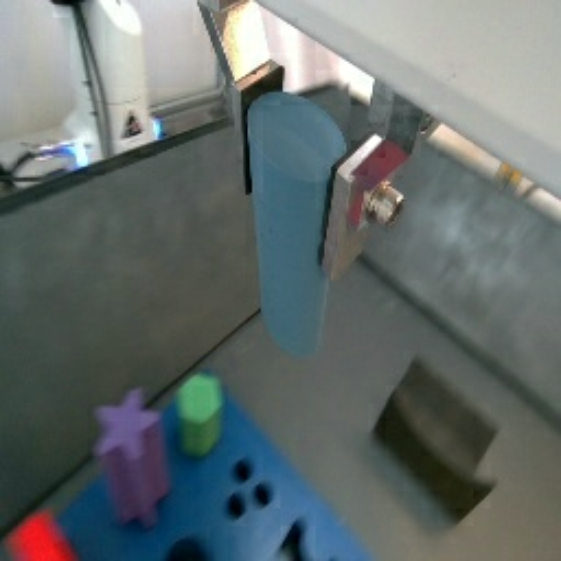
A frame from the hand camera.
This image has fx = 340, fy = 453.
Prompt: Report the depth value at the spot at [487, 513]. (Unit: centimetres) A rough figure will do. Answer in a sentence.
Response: The range from the camera to the spot at [487, 513] is 41cm.

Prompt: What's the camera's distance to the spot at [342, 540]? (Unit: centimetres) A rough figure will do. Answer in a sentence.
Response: The spot at [342, 540] lies at roughly 32cm from the camera.

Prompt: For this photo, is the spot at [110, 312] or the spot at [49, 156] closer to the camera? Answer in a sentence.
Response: Of the spot at [110, 312] and the spot at [49, 156], nearest the camera position is the spot at [110, 312].

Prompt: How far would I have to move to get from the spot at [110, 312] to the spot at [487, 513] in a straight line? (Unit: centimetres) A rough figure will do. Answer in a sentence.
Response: The actual distance between the spot at [110, 312] and the spot at [487, 513] is close to 48cm.

